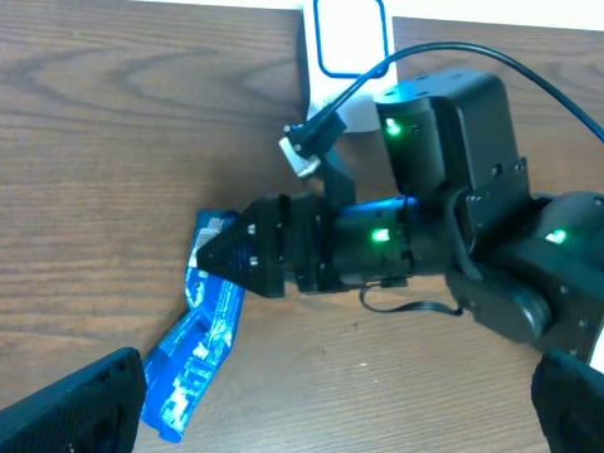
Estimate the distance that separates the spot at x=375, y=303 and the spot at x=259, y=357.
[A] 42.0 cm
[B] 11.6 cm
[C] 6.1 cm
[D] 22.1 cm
B
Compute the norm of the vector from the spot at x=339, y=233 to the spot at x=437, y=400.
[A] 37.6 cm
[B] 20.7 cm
B
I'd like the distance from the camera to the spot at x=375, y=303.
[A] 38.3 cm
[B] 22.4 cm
A
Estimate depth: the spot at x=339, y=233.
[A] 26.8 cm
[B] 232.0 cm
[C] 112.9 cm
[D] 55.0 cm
A
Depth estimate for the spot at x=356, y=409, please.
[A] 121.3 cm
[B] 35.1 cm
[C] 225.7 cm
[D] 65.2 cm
B
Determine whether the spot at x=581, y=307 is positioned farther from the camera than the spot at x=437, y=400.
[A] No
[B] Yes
A
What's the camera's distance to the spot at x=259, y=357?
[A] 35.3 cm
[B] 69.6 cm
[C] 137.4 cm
A
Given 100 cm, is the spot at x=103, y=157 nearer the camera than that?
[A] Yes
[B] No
A
